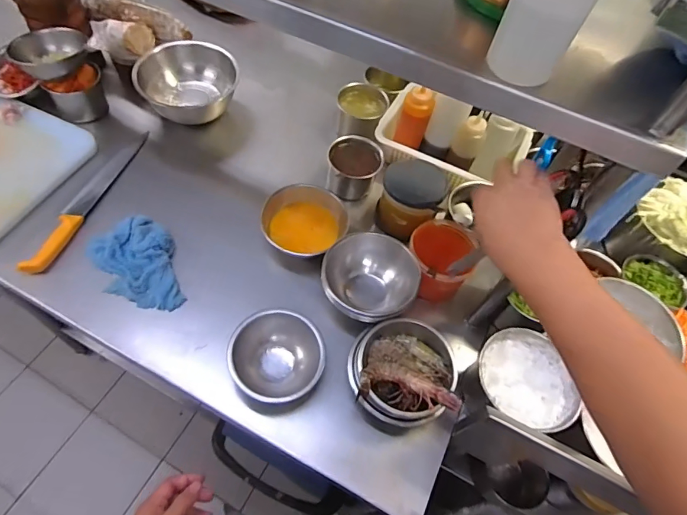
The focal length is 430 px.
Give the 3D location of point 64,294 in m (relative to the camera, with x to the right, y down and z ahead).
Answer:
(-0.548, 0.072, 0.820)

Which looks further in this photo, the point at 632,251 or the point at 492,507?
the point at 492,507

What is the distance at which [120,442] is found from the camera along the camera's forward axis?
1.342 meters

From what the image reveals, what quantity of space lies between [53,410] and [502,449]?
1.354m

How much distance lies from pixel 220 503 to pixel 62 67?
123.1 cm

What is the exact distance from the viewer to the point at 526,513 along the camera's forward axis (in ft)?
3.147

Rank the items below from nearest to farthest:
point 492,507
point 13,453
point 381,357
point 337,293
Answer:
point 381,357 < point 337,293 < point 492,507 < point 13,453

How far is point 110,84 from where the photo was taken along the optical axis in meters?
1.061

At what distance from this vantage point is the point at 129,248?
78.1 centimetres

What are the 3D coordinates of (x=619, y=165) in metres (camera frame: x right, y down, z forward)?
(0.297, -0.100, 0.480)

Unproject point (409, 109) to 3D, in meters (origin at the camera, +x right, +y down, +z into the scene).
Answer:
(0.135, -0.308, 0.905)

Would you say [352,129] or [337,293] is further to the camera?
[352,129]

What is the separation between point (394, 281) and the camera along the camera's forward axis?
0.795m

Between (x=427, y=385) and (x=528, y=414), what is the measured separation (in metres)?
0.164

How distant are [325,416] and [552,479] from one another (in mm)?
562

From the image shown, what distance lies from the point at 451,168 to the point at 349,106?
0.942 feet

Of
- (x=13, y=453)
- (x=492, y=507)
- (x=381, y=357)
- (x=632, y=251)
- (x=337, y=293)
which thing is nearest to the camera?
(x=381, y=357)

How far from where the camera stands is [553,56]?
43.2cm

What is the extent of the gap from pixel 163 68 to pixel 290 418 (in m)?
0.824

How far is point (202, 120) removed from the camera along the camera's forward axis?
99.0 centimetres

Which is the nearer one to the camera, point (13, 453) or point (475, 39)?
point (475, 39)

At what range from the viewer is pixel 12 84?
0.960 metres

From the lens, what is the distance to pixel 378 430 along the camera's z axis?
0.719 metres
